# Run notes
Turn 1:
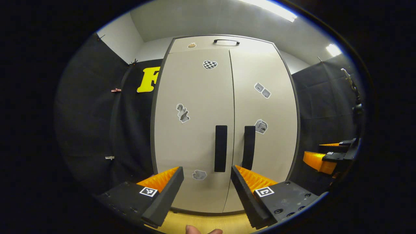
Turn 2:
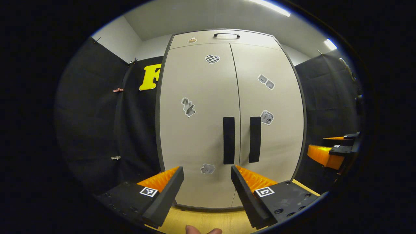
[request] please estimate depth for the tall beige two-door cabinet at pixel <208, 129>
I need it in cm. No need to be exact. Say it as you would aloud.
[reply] Thirty-one centimetres.
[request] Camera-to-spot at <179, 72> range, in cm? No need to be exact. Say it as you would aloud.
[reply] Thirty-two centimetres.
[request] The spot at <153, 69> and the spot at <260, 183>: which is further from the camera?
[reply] The spot at <153, 69>.
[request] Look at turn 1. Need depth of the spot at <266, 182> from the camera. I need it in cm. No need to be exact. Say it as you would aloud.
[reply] Eight centimetres.
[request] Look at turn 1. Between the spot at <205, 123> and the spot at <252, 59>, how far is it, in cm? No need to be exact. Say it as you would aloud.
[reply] Thirty-two centimetres.
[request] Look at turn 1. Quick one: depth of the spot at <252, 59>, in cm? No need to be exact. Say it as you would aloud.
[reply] Thirty-one centimetres.
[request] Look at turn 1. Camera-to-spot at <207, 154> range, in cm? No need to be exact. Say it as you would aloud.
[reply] Thirty centimetres.
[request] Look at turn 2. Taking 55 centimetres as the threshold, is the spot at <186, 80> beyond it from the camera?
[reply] Nope.
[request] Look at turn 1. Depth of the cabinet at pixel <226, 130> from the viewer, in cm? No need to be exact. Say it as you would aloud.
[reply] Twenty-six centimetres.
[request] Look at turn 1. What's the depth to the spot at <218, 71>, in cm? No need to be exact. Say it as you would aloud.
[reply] Thirty-two centimetres.
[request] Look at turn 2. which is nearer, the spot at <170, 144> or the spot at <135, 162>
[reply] The spot at <170, 144>.
